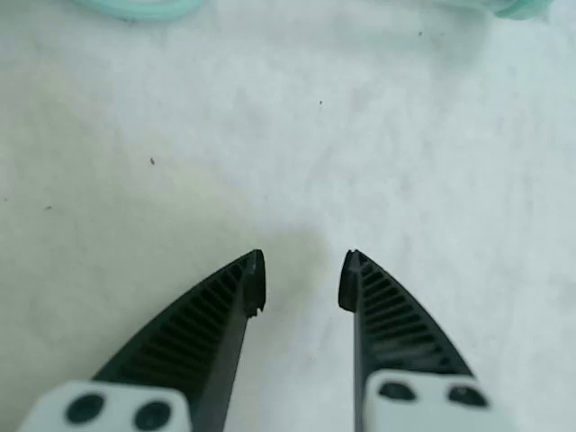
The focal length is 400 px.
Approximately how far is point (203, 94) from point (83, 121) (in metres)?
0.04

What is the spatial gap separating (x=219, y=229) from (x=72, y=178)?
0.182 feet

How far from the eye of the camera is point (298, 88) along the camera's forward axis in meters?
0.17

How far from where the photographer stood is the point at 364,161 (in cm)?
17.7

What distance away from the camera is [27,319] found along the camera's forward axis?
14.3cm

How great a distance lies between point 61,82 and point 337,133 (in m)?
0.11

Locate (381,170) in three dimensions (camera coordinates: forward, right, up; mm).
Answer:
(180, 37, 20)

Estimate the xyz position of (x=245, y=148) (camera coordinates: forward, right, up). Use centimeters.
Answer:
(16.4, -2.1, 2.7)

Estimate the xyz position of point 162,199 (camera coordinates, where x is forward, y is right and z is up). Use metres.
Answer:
(0.154, -0.052, 0.006)

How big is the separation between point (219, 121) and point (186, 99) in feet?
0.05

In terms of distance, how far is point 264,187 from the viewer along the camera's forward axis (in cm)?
16.5

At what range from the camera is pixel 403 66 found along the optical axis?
185 millimetres

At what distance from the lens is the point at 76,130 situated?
0.15 m

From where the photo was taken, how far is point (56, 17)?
15.1cm

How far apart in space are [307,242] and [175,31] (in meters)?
0.10

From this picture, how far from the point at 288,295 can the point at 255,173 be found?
0.05 metres

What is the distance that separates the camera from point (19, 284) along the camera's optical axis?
0.14 metres

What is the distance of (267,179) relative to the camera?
0.17 meters
